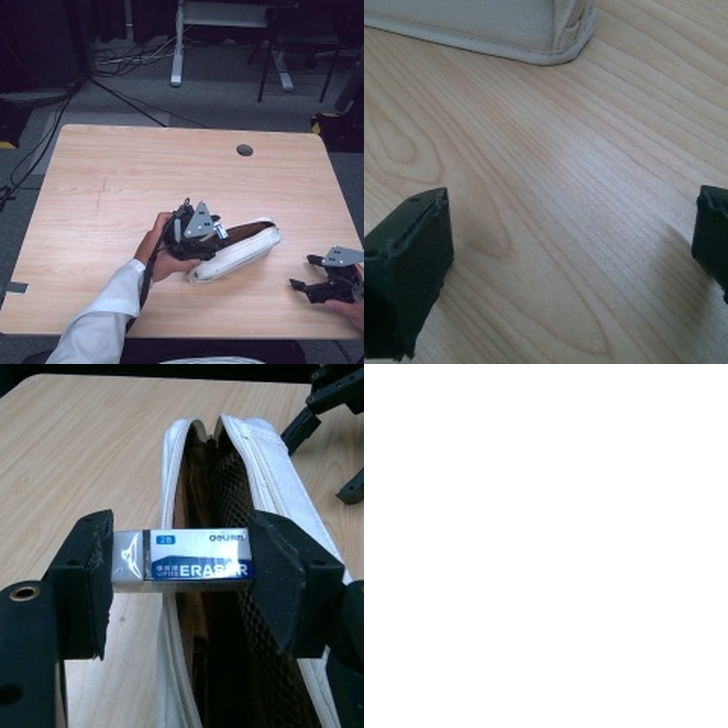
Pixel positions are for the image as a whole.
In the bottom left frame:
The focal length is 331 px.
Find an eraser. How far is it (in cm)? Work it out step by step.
Pixel: (182, 560)
Edge pixels: (183, 529), (183, 590)
Apparent span = 590 - 529 = 61 px
True span ≈ 1.9 cm
Depth = focal length · true span / apparent span = 331 · 1.9 / 61 = 10.3 cm
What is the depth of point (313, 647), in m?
0.084
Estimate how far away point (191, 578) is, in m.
0.100
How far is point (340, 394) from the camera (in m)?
0.270
